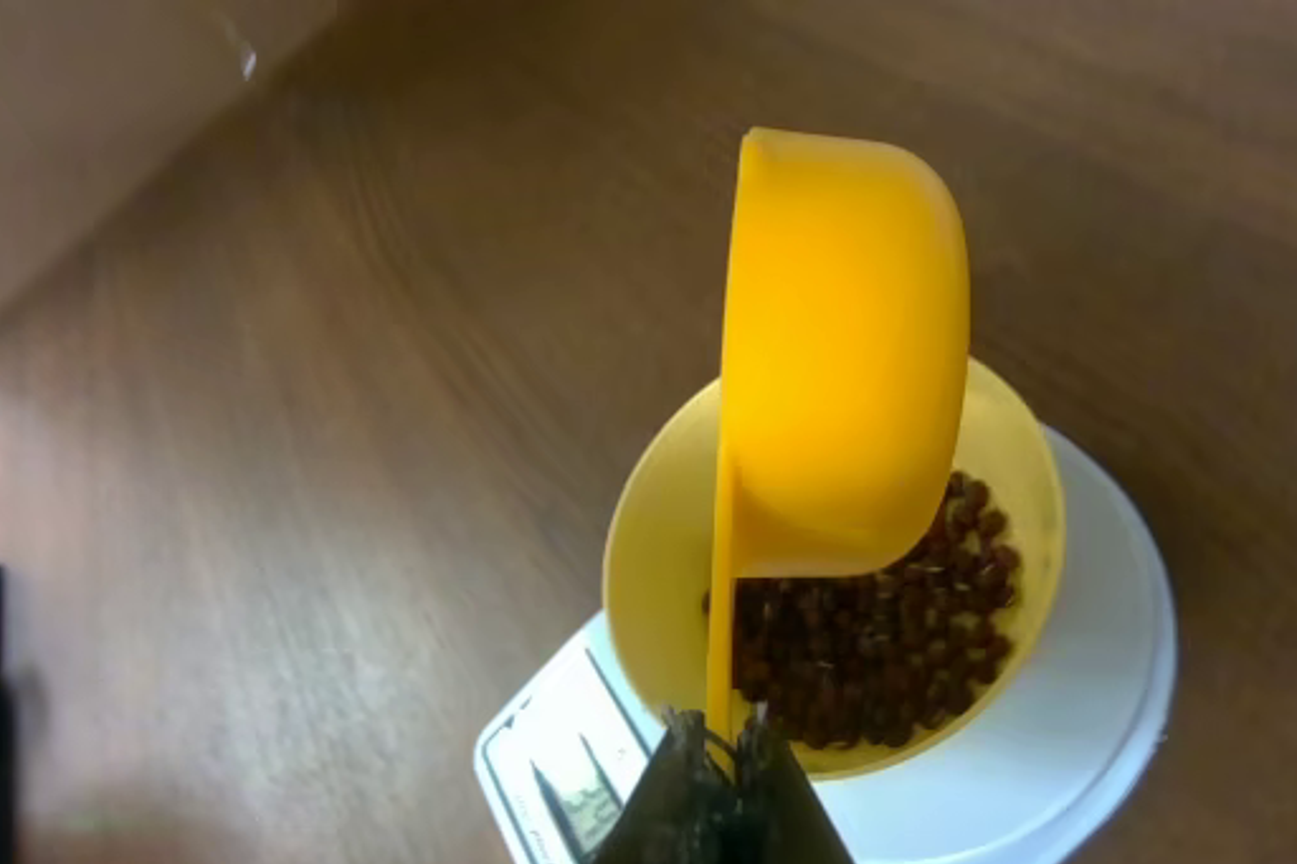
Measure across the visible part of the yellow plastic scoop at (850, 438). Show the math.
Real size ≈ 3.1 cm
Edges: (720, 431), (953, 444)
Apparent size = √((953 − 720)² + (444 − 431)²) = 233 px
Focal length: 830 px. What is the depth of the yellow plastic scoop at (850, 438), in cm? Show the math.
Depth = focal length × real size / apparent size = 830 × 3.1 / 233 = 11.0 cm
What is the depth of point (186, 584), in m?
0.44
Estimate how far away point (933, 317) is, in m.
0.10
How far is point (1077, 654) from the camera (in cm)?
21.0
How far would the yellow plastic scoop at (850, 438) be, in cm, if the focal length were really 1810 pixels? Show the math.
Depth = focal length × real size / apparent size = 1810 × 3.1 / 233 = 24.1 cm
